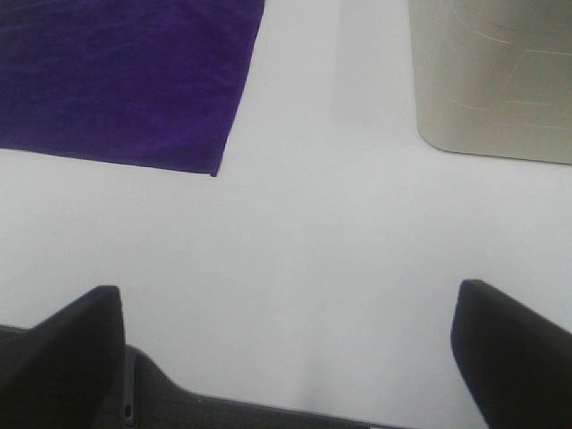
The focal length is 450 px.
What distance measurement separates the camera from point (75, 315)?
0.321 ft

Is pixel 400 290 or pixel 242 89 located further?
pixel 242 89

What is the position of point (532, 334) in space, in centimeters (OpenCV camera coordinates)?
(4.8, 2.7, 8.9)

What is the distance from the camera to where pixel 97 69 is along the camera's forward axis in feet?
1.547

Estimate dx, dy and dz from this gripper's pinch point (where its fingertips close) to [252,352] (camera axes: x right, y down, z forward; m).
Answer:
(-0.025, 0.080, 0.204)

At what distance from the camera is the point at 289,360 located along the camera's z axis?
1.058 feet

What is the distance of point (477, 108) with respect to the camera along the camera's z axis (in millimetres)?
381

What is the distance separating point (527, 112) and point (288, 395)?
0.296 metres

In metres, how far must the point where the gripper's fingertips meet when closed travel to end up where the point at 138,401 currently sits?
0.230

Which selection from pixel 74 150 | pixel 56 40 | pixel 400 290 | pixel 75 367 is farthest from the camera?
pixel 56 40

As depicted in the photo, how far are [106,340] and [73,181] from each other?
0.328 meters

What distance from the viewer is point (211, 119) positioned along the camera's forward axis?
44.4 centimetres

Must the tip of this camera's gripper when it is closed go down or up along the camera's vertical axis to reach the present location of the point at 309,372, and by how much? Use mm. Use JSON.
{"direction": "down", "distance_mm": 92}

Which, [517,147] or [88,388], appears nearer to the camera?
[88,388]

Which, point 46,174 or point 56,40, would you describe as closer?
point 46,174

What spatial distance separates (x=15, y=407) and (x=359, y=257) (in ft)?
1.032

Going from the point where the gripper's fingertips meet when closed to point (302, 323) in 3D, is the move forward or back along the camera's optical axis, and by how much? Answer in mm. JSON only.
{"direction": "forward", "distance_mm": 218}

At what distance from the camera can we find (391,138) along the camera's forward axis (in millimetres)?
446

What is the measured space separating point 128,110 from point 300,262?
23.2 centimetres

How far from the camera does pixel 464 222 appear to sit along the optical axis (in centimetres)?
39.6

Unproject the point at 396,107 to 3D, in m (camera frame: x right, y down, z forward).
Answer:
(0.115, -0.096, 0.470)

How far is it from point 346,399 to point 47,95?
0.394 m

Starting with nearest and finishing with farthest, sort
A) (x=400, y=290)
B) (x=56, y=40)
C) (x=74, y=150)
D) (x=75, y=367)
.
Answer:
(x=75, y=367)
(x=400, y=290)
(x=74, y=150)
(x=56, y=40)

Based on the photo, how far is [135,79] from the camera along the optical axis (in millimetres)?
467

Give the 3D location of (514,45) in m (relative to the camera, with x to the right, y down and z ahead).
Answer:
(0.162, -0.110, 0.321)

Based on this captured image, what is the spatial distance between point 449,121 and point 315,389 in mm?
255

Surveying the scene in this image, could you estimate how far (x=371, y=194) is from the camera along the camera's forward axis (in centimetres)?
40.7
